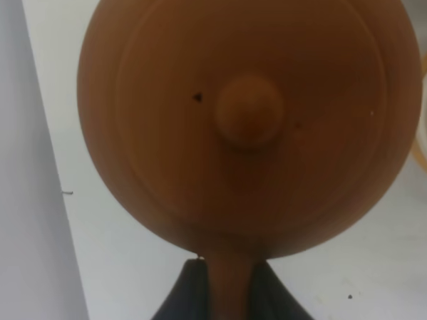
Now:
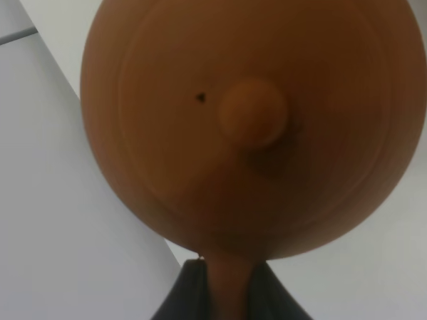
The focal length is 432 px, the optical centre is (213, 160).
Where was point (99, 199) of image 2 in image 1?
[4, 138]
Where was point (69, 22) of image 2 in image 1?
out of view
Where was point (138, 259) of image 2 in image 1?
[21, 219]
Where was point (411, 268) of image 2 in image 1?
[304, 275]
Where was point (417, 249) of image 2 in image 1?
[315, 257]
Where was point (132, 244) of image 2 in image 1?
[21, 200]
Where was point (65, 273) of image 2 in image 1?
out of view
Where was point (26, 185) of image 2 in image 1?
out of view
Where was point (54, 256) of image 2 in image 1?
out of view
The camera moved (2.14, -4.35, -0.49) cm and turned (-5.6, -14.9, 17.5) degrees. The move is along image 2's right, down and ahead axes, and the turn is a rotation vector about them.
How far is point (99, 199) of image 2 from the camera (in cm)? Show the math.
Match in image 1: (4, 138)
Lens distortion: small
Corrected for the turn = (4, 138) rotated by (5.6, 14.9, -17.5) degrees = (124, 142)
Parallax in y = 142 - 199 = -57 px
Pixels from centre = 142 - 160 = -18 px
Depth = (focal length * move down - pixels from centre * move ahead) / parallax = (432 * (-4.35) - (-18) * (-0.49)) / (-57) = (-1879.2 - 8.82) / (-57) = -1888.02 / (-57) = 33.1 cm
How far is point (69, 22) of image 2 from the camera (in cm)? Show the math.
Match in image 1: out of view, so can't triangulate
Estimated depth ≈ 25.9 cm
